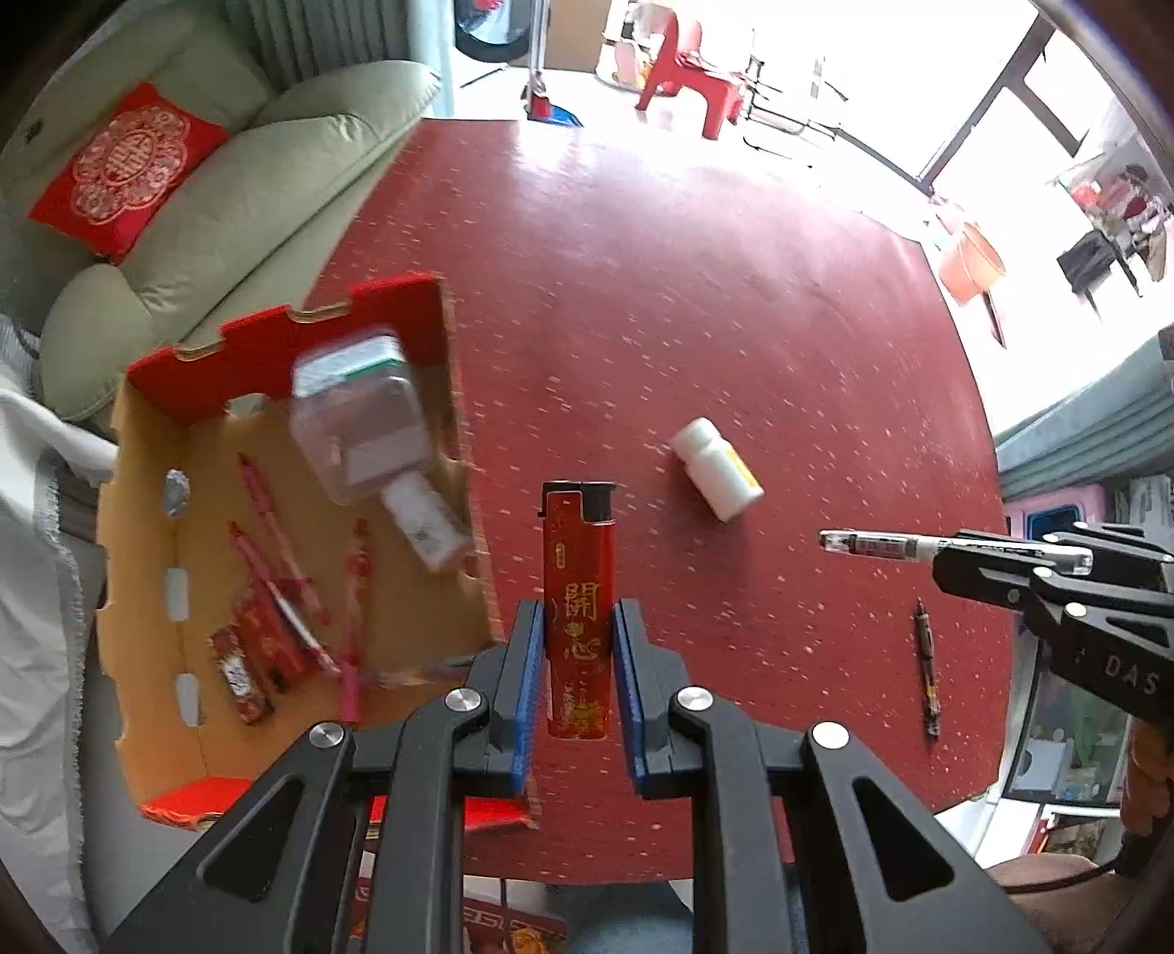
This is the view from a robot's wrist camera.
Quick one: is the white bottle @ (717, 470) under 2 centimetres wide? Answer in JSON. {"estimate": false}
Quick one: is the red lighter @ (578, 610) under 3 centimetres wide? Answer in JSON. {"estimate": true}
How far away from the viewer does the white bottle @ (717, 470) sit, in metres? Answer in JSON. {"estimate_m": 0.271}
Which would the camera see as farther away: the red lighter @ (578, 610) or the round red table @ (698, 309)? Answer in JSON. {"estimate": "round red table"}
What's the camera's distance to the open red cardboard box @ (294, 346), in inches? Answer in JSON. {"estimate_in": 9.0}
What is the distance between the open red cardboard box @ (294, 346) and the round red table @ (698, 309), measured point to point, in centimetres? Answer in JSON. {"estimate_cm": 30.8}
